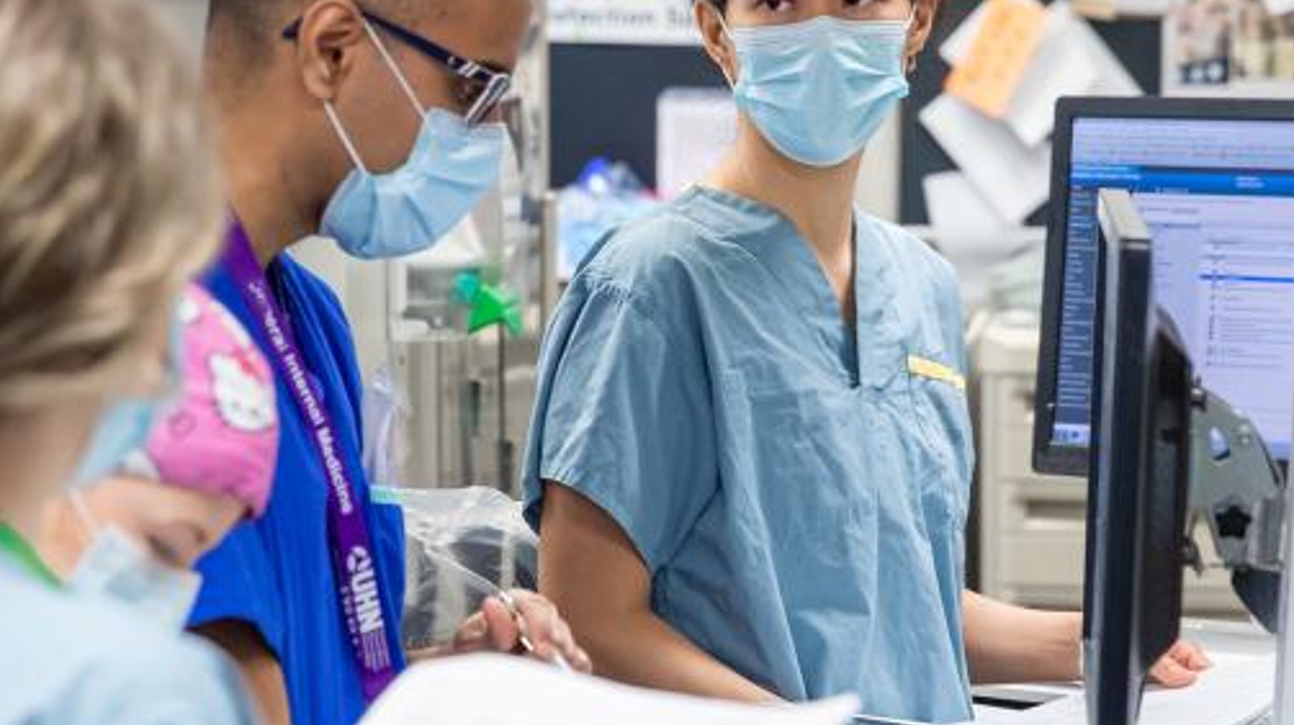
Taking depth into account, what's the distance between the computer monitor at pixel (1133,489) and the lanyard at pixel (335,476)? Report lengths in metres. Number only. 0.548
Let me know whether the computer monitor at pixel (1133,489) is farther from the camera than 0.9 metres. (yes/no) yes
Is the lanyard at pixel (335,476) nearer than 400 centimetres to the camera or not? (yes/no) yes
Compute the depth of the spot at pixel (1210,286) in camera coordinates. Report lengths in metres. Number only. 2.427
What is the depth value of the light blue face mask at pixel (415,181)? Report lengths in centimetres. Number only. 227.5
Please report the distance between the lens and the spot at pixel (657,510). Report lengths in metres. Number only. 2.405
